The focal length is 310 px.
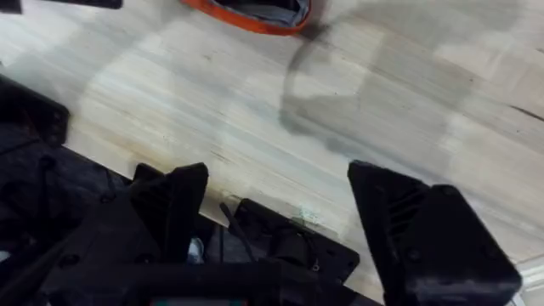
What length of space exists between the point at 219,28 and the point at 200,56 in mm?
45

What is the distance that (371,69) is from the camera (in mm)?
367

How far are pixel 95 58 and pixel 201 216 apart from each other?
0.278 m

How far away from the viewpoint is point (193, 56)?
0.404 meters

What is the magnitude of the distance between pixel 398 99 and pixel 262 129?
0.176 meters

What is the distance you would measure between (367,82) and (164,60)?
26.4cm

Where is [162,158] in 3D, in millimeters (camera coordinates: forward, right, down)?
(474, -172, 15)

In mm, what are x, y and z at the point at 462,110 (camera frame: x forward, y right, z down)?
(364, 219, -44)

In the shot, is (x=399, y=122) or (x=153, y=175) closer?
(x=399, y=122)

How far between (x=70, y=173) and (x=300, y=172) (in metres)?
1.727

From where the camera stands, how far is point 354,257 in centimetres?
46.6

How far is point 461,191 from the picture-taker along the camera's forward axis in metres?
0.402

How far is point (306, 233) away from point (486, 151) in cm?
25.9

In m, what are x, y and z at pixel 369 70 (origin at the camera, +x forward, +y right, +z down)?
(0.368, 0.111, -0.093)

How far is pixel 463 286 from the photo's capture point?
97 mm

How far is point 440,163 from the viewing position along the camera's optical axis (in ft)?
1.291

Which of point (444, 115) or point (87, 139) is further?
point (87, 139)

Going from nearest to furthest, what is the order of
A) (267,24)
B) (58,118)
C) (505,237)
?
(267,24)
(505,237)
(58,118)

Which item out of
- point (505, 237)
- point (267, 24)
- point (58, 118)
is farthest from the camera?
point (58, 118)

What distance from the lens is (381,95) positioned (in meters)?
0.376

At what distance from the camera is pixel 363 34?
0.354m

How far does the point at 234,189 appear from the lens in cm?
47.1

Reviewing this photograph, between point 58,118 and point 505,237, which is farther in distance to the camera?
point 58,118
